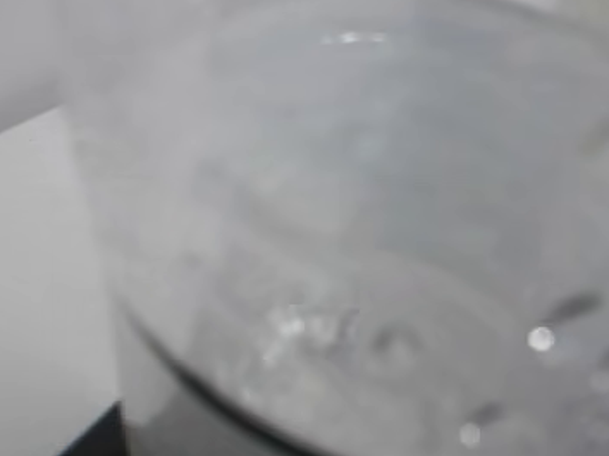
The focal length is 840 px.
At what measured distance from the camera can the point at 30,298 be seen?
0.298m

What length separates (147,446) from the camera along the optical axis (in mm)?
103

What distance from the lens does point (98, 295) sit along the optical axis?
298mm

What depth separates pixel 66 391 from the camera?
26.6 centimetres

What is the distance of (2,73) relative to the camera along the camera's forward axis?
0.366 meters

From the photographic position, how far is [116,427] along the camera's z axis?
0.104 meters
